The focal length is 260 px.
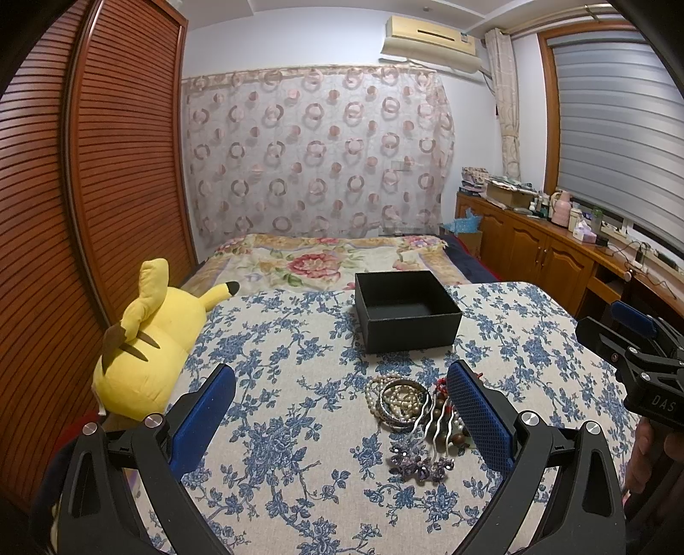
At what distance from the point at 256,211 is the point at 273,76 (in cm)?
119.6

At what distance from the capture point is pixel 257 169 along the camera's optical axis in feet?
6.255

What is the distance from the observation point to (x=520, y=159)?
166.7cm

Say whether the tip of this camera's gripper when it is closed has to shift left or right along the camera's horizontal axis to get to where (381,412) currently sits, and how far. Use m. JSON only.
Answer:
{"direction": "right", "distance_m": 0.041}

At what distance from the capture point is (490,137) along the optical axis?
1.893 m

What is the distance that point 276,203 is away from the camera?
2066 mm

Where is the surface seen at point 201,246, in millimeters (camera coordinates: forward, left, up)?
(2150, 1285, 408)

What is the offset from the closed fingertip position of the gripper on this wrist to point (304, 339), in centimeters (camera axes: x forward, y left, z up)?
(23.4, 5.2, -3.4)

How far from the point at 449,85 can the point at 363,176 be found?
1239mm

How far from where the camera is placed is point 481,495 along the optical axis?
0.522 feet

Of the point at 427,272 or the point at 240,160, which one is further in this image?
the point at 240,160

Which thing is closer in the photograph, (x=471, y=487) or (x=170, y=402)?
(x=471, y=487)

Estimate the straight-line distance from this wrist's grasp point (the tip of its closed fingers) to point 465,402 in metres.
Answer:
0.065

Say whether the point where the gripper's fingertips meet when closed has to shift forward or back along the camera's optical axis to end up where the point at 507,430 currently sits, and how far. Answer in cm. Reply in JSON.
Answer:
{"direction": "back", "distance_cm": 7.0}

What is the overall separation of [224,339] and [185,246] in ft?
3.469

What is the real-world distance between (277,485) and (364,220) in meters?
2.202

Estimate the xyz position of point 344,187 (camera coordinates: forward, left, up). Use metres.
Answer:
(2.071, -0.022, 0.859)

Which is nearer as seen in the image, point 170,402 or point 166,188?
point 170,402

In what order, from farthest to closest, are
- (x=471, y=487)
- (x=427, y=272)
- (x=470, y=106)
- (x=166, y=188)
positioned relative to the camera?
(x=470, y=106) > (x=166, y=188) > (x=427, y=272) > (x=471, y=487)

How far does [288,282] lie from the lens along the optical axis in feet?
3.561

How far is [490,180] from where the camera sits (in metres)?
1.637

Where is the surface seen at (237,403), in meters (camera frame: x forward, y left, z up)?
(0.264, 0.119, -0.129)

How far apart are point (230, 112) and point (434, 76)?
175.3 cm

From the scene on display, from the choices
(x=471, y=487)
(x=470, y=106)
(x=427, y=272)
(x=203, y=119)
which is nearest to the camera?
(x=471, y=487)

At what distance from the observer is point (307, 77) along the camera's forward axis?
62.20 inches

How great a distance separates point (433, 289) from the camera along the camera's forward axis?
0.405 metres

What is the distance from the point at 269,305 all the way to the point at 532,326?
463mm
